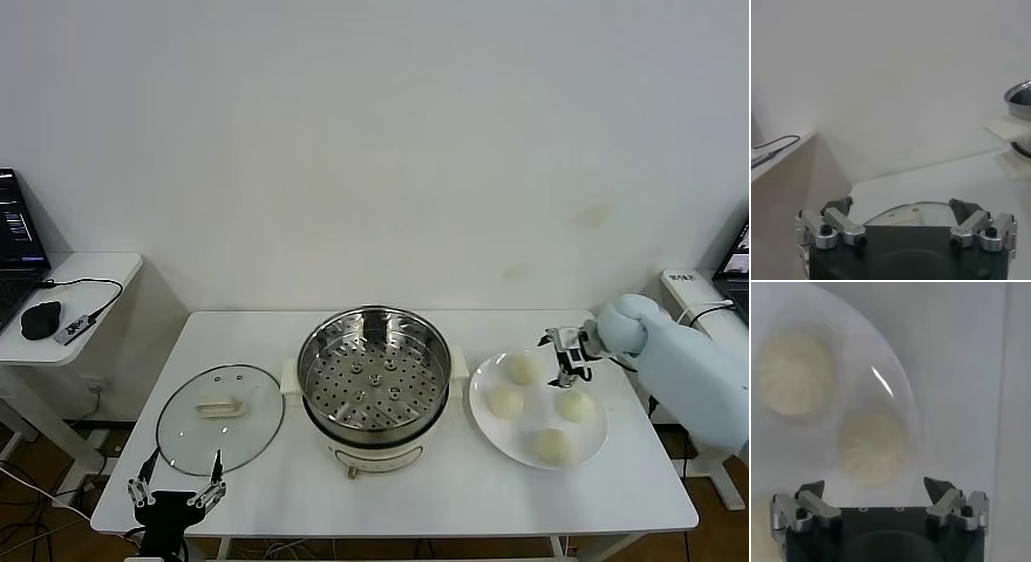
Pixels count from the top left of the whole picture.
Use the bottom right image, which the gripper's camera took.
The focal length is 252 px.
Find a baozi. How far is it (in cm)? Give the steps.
Pixel: (873, 446)
Opposite edges: (873, 410), (873, 485)
Size in pixels = 485 - 410 = 75 px
True size ≈ 8.7 cm
Depth = focal length · true size / size in pixels = 252 · 8.7 / 75 = 29.2 cm
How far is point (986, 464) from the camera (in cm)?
37.8
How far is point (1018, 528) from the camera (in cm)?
40.2
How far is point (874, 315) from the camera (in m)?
0.30
